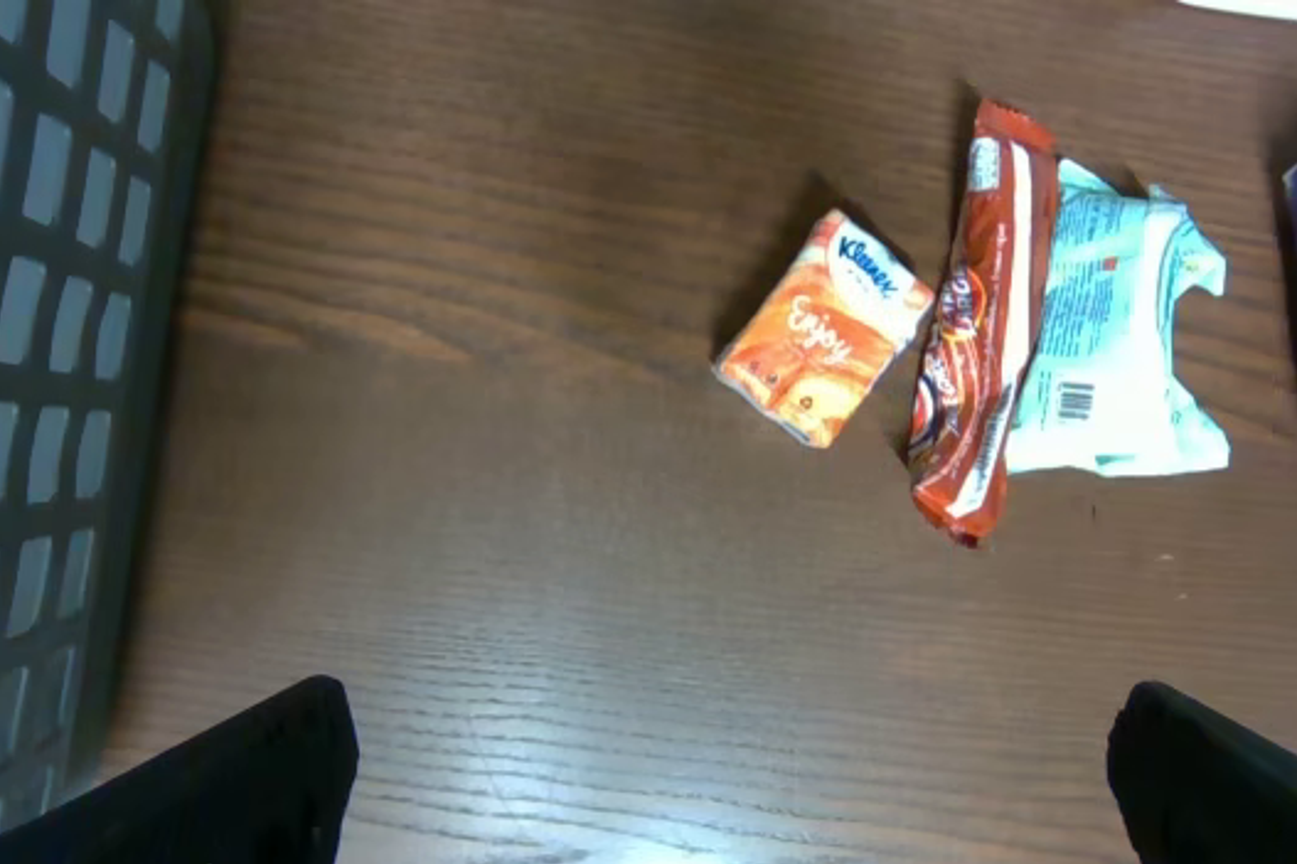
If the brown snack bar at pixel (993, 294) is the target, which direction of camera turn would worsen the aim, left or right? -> Left
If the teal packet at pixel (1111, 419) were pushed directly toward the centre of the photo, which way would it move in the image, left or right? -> Left
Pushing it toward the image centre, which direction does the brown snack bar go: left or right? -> Left
